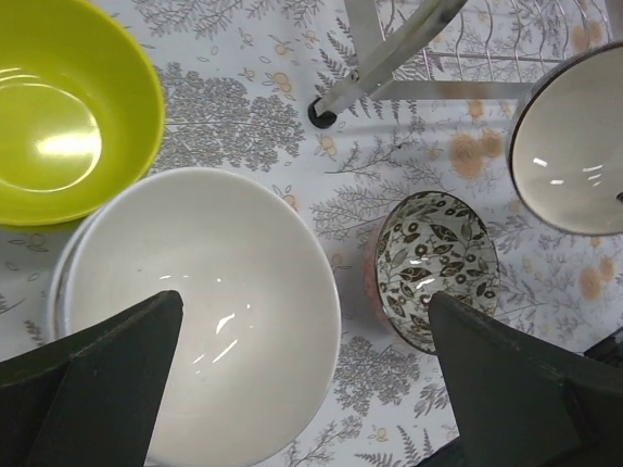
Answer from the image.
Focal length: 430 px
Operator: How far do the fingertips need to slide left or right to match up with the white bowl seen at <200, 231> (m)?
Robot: 0.052 to the left
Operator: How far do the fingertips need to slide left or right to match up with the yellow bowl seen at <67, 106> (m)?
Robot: 0.128 to the left
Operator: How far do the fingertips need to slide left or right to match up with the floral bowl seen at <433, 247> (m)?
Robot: 0.104 to the right
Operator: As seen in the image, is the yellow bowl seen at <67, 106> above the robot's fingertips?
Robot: Yes.
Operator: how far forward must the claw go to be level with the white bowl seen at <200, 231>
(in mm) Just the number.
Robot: 59
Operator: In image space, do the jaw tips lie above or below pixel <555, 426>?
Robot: Above.
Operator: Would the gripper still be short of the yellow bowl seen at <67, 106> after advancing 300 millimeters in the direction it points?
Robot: No.
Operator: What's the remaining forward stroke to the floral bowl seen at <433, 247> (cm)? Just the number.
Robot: 14.6
